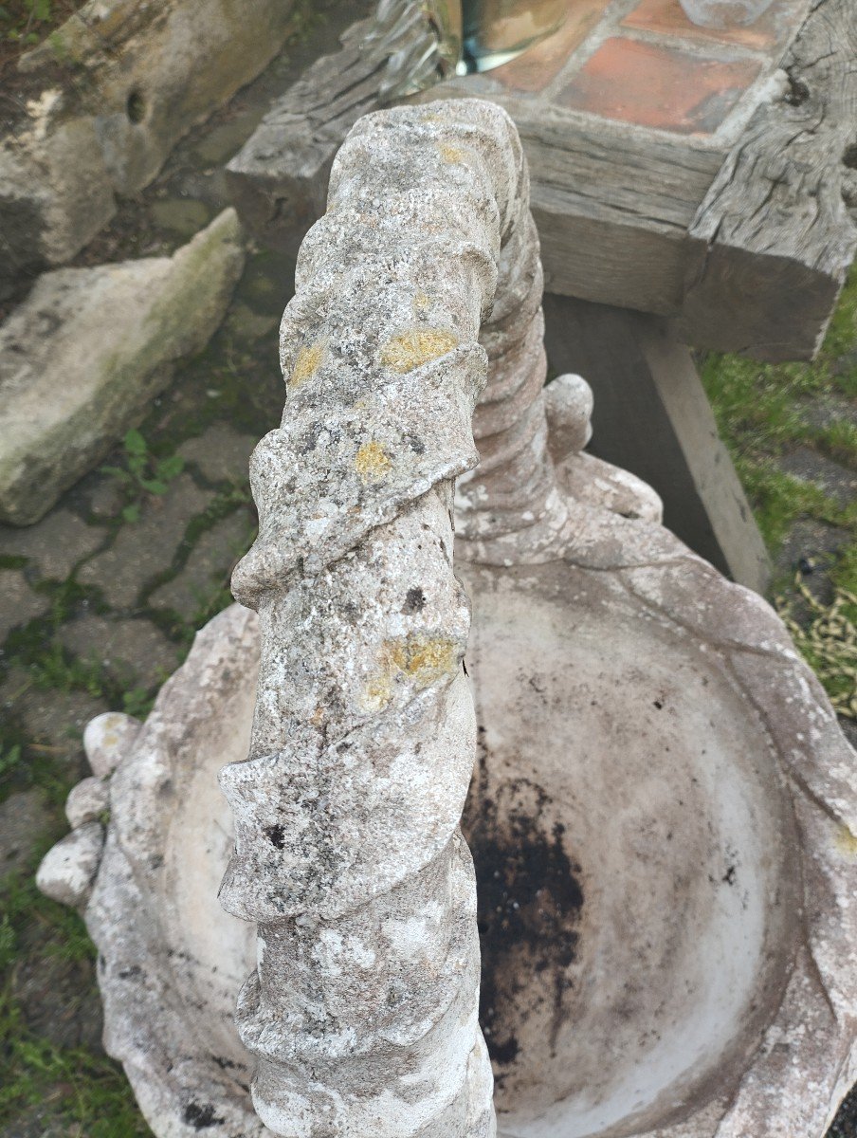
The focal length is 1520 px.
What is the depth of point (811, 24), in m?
1.676
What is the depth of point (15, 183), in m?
1.949
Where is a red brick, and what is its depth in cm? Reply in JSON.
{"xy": [659, 86], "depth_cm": 162.6}
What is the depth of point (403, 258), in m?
1.076
